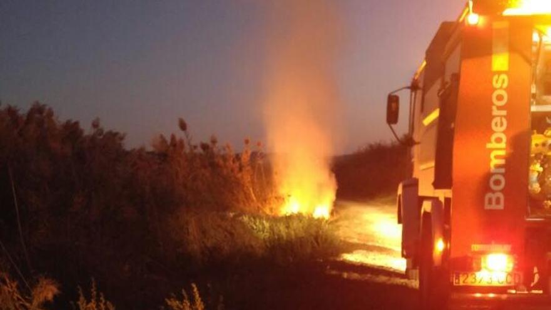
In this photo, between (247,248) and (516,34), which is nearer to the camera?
(516,34)

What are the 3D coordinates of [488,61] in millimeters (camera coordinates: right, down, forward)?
(1907, -843, 7168)

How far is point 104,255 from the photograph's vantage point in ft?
37.5

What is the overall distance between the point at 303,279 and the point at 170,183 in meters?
4.41

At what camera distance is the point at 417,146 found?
11766 millimetres

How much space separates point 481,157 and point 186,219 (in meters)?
7.90

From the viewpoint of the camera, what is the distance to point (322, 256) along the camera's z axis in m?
14.2

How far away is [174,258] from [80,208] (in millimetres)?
1979

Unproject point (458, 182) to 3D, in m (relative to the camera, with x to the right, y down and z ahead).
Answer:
(1.65, 0.25, 7.19)

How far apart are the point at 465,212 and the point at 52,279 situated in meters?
5.50

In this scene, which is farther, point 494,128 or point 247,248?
point 247,248

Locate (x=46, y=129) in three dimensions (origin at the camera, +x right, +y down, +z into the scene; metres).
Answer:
(-3.73, -0.42, 13.02)

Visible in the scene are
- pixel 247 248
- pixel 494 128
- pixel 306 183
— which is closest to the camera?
pixel 494 128

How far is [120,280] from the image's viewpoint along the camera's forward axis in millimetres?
10867

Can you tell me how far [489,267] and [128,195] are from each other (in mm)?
7947

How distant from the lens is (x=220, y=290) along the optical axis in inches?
398

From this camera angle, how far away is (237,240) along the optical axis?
13.9 m

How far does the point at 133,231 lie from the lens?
1355 centimetres

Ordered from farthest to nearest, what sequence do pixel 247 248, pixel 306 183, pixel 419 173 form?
pixel 306 183
pixel 247 248
pixel 419 173

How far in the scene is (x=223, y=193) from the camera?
677 inches

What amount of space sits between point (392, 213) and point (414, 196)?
48.8 feet

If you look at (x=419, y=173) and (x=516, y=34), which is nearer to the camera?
(x=516, y=34)

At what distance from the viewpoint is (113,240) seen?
12906 millimetres
